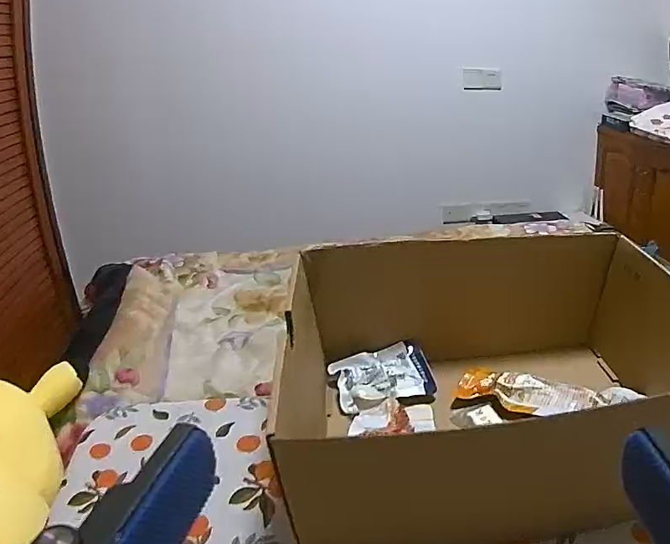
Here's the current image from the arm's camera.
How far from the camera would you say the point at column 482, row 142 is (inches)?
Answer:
83.0 in
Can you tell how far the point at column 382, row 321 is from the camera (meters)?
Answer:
0.466 m
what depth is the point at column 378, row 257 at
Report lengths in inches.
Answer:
17.5 in
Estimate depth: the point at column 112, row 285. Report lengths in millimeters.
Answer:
1146 mm
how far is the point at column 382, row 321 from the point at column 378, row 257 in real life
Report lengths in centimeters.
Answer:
6.2 cm
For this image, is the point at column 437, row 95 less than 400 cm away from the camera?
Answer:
yes
